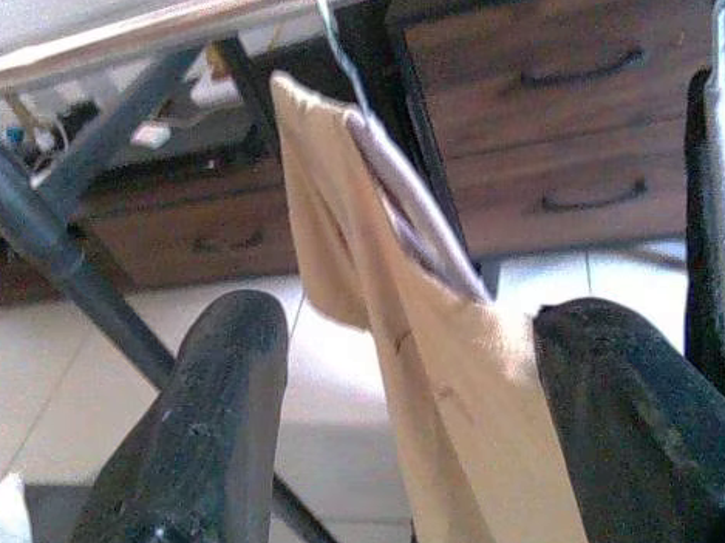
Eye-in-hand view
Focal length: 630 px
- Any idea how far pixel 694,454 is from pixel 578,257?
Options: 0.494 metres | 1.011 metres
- 1.011 metres
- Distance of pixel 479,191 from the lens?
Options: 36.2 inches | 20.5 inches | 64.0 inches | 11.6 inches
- 36.2 inches
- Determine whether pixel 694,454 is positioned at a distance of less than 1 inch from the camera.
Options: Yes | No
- No
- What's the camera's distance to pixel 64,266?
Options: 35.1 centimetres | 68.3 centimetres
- 35.1 centimetres
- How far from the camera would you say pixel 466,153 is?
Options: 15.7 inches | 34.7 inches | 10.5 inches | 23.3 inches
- 34.7 inches
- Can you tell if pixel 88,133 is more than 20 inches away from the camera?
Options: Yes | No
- No
